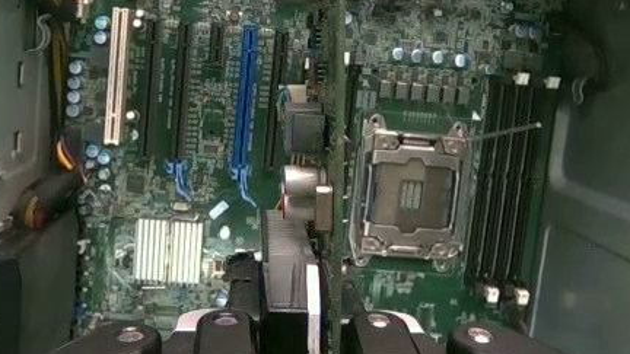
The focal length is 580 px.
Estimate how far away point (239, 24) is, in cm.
37.1
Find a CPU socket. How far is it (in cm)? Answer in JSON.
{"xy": [411, 175], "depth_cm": 38.1}
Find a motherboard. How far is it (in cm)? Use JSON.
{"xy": [197, 66], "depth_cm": 37.2}
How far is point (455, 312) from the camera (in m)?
0.393
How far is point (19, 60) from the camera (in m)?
0.312
